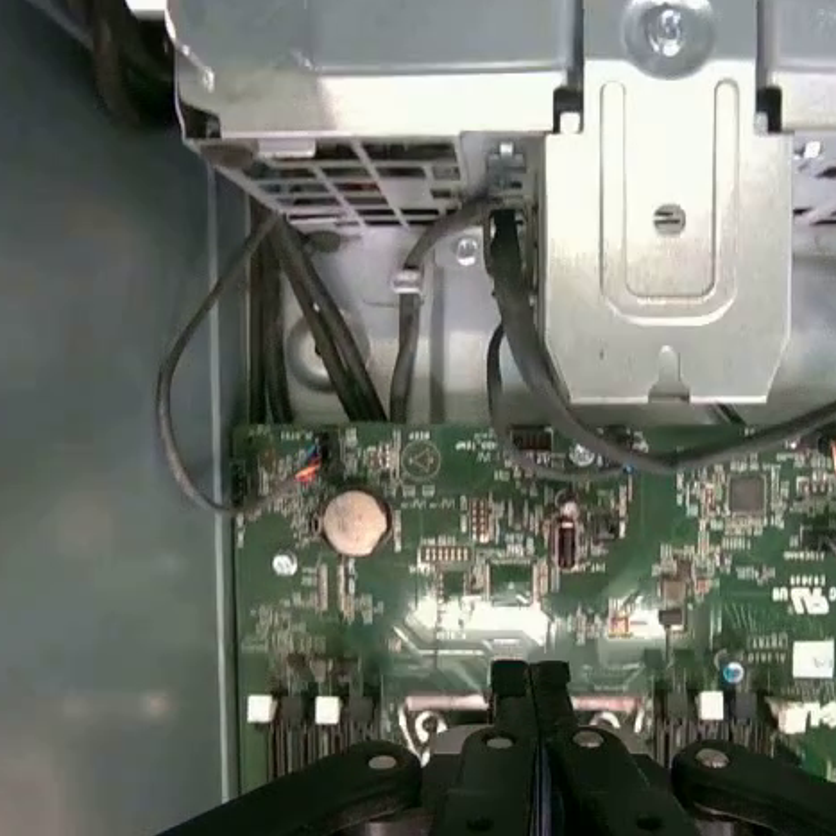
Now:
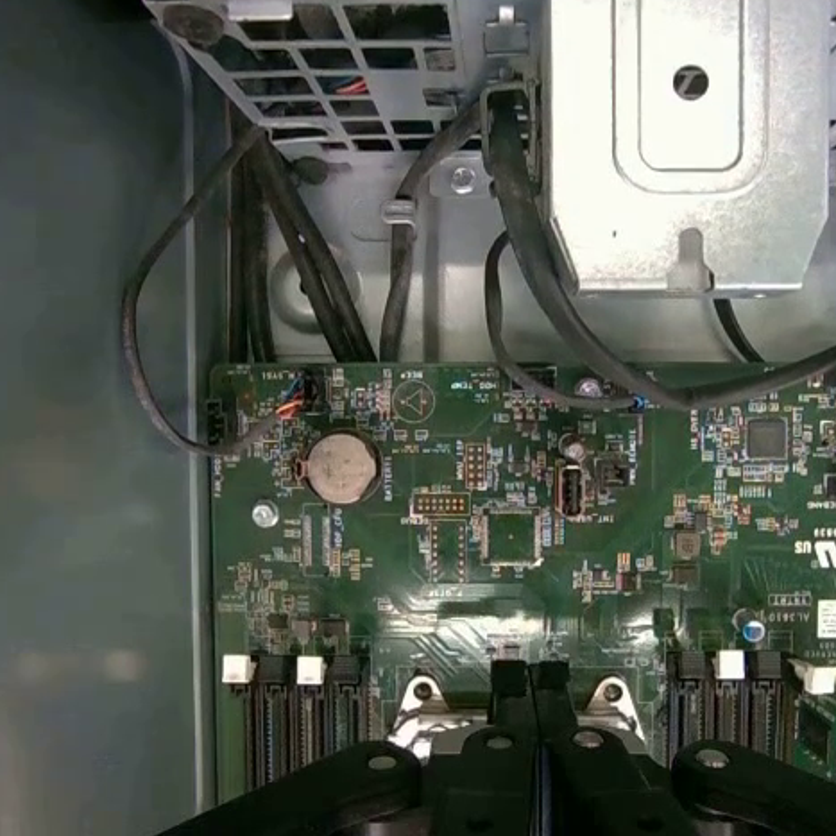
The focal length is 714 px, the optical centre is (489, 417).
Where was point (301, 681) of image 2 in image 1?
[319, 720]
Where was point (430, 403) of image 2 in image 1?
[436, 462]
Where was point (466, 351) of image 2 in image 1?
[469, 412]
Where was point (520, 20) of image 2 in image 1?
[518, 153]
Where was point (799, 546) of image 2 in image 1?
[776, 593]
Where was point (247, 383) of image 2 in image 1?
[267, 443]
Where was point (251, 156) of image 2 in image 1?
[270, 236]
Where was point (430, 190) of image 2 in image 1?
[435, 260]
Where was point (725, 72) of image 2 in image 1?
[700, 210]
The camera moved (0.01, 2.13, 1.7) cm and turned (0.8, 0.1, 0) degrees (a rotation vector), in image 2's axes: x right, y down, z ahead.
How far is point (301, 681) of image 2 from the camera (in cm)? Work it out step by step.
Same point in image 1: (319, 720)
Lens distortion: small
Without the rotation = (319, 720) rotated by (-0.8, -0.1, 0) degrees = (317, 732)
Shift in y = 732 - 681 = 51 px
Pixels from centre = 732 - 417 = 315 px
Depth = (focal length × move down - pixels from centre × move ahead) / shift = (714 × 2.13 - 315 × 1.7) / 51 = (1520.82 - 535.5) / 51 = 985.32 / 51 = 19.3 cm
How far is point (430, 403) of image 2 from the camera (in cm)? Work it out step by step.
Same point in image 1: (436, 462)
Lens distortion: small
Without the rotation = (436, 462) rotated by (-0.8, -0.1, 0) degrees = (435, 472)
Shift in y = 472 - 403 = 69 px
Pixels from centre = 472 - 417 = 55 px
Depth = (focal length × move down - pixels from centre × move ahead) / shift = (714 × 2.13 - 55 × 1.7) / 69 = (1520.82 - 93.5) / 69 = 1427.32 / 69 = 20.7 cm
